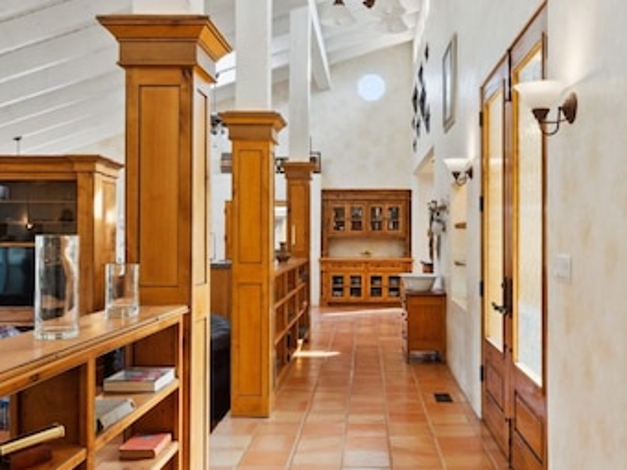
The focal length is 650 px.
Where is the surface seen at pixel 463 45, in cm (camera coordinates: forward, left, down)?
(577, -137, -172)

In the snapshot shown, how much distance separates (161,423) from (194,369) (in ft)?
0.83

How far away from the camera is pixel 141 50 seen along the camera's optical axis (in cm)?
272

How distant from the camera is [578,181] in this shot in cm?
244

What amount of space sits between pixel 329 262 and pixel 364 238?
3.05ft

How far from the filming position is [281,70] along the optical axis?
13198 mm

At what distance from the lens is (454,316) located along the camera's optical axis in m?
6.23

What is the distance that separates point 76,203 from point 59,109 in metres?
5.87

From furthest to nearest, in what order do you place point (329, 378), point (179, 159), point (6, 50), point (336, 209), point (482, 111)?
point (336, 209) → point (6, 50) → point (329, 378) → point (482, 111) → point (179, 159)

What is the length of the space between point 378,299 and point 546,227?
31.4 feet

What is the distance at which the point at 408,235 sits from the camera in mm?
12560

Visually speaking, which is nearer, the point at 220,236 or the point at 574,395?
the point at 574,395

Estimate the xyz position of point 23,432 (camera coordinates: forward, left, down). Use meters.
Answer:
(1.86, 0.80, 0.54)

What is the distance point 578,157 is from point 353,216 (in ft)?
33.6

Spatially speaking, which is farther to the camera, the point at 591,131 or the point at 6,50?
the point at 6,50

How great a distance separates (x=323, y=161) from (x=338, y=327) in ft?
14.2

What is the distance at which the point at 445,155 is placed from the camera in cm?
686

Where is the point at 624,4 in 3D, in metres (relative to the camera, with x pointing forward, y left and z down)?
(1.99, -1.00, -0.74)

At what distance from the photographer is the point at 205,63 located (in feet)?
9.40

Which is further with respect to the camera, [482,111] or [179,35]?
[482,111]

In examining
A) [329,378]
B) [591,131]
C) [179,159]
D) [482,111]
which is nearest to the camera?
[591,131]

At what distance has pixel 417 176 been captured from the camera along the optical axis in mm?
11953

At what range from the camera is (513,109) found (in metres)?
3.82
